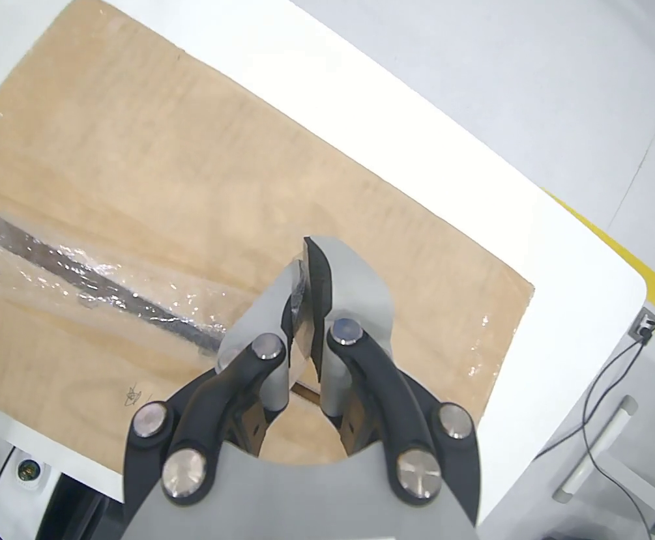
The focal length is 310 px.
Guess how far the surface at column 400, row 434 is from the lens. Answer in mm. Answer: Approximately 68 mm
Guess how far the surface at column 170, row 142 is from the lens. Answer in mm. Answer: Approximately 157 mm
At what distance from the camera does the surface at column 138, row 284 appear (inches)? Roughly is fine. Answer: Approximately 6 in
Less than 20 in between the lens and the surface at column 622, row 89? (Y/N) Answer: N
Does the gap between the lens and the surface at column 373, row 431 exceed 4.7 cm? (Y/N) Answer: Y
